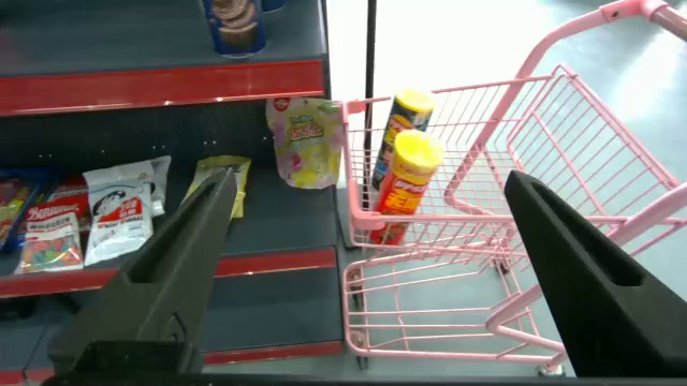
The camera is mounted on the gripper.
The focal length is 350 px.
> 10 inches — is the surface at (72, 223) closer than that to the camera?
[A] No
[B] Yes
[A] No
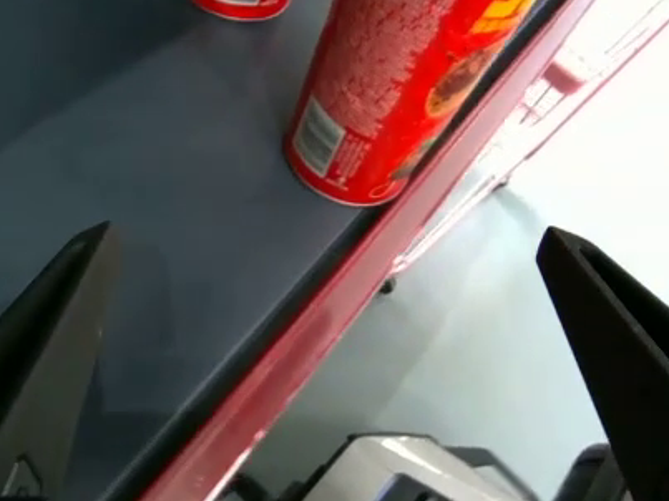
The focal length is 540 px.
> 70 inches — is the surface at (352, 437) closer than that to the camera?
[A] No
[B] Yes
[B] Yes
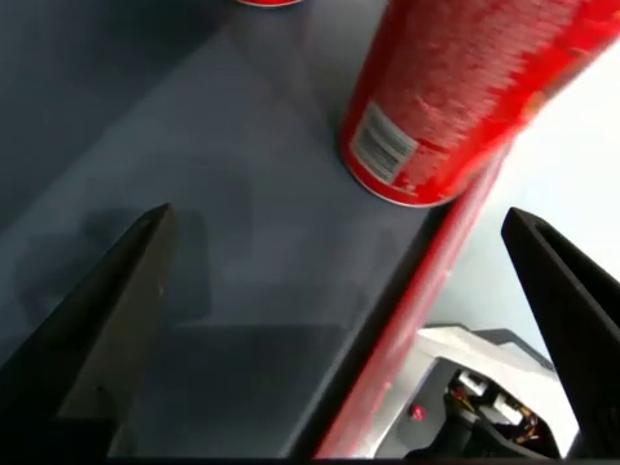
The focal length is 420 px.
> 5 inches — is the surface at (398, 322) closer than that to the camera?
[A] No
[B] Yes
[A] No
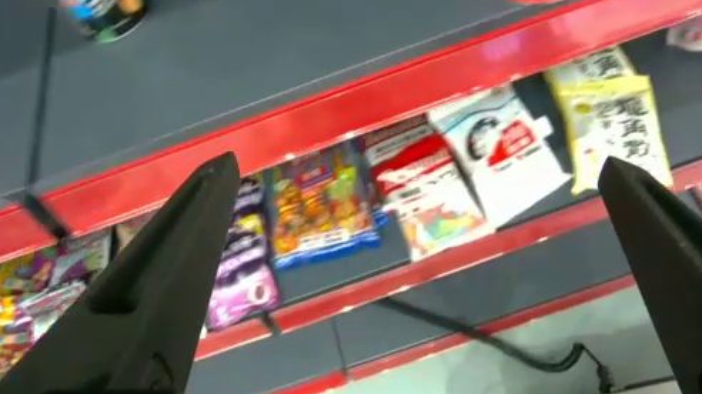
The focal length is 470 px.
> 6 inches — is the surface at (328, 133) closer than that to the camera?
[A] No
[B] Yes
[A] No
